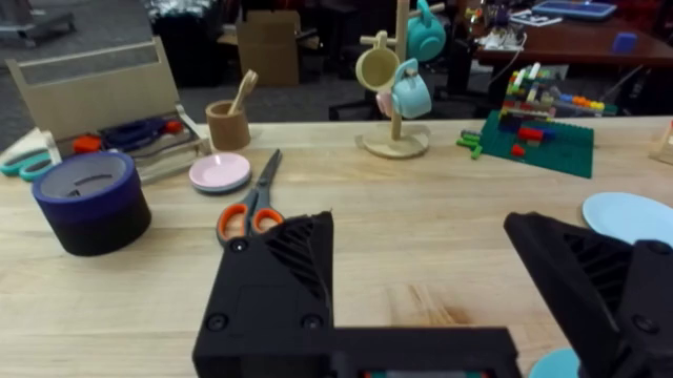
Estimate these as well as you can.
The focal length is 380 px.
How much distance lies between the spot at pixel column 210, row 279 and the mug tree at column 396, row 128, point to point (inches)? The vector from the spot at pixel column 210, row 279 to the mug tree at column 396, row 128 has a length of 13.7 inches.
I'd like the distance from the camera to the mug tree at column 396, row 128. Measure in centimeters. The depth of the mug tree at column 396, row 128 is 58.0 centimeters.
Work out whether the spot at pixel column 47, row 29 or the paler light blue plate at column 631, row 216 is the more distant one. Checking the spot at pixel column 47, row 29 against the paler light blue plate at column 631, row 216, the farther from the camera turns out to be the spot at pixel column 47, row 29.
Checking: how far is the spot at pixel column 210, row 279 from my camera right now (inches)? Along the camera's viewing axis, the spot at pixel column 210, row 279 is 15.2 inches out.
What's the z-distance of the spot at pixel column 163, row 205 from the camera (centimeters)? The range from the camera to the spot at pixel column 163, row 205 is 48.2 centimeters.
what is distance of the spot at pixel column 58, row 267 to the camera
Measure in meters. The distance from the camera to the spot at pixel column 58, row 267 is 0.400 meters.
